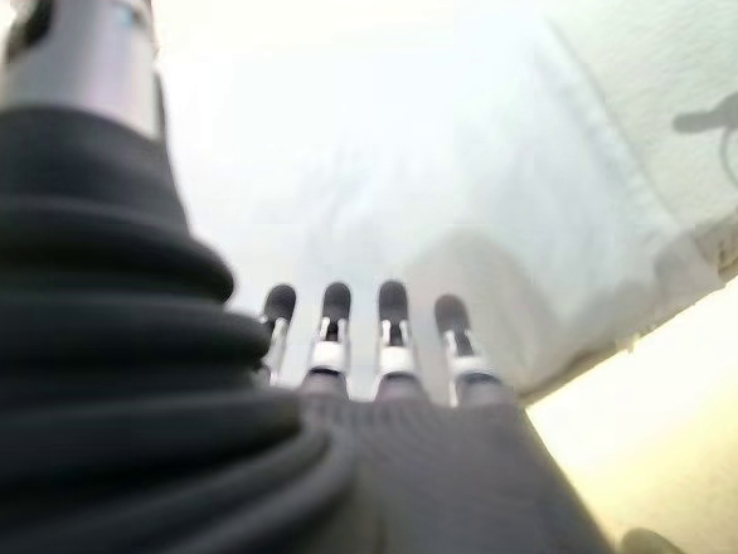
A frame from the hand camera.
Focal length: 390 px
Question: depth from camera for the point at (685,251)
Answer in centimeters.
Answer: Depth: 35.1 cm.

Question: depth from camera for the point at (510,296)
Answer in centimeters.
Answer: Depth: 31.1 cm.

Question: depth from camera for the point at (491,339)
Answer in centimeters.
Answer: Depth: 31.6 cm.

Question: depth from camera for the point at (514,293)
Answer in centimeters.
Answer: Depth: 31.0 cm.

